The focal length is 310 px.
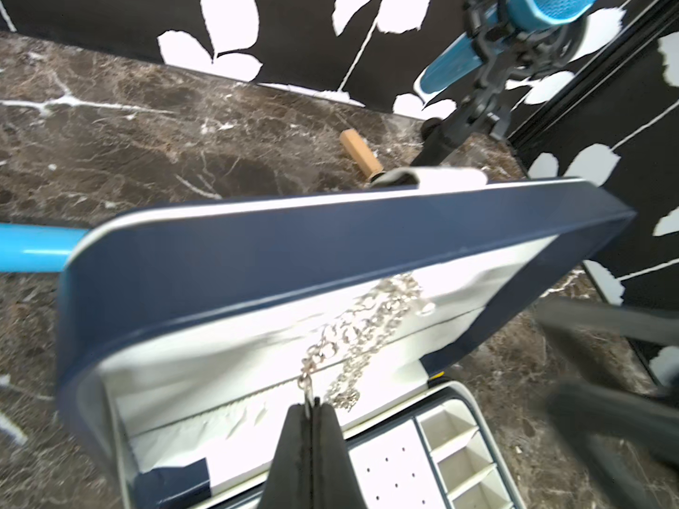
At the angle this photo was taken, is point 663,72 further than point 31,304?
Yes

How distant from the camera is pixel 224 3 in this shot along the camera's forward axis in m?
0.37

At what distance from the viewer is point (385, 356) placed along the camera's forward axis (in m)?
0.21

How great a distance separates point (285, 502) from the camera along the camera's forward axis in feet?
0.20

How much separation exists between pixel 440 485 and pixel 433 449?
0.02 meters

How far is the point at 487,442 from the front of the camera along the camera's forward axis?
252 millimetres

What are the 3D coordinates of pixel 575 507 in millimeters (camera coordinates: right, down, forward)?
(232, 236, 349)

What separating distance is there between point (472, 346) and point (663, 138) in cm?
58.7

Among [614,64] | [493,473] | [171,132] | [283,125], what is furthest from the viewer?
[614,64]

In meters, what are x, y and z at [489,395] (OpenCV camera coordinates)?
(0.161, 0.142, 0.366)

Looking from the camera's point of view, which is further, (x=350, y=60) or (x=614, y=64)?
(x=614, y=64)

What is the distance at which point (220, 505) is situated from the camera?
0.16m

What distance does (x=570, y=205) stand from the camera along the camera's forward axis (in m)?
0.15

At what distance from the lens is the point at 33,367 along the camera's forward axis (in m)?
0.20

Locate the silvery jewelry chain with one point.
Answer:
[361, 335]

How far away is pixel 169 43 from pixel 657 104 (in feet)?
2.57

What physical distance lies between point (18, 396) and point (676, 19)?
3.108ft

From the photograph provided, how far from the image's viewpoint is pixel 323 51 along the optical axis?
1.508ft
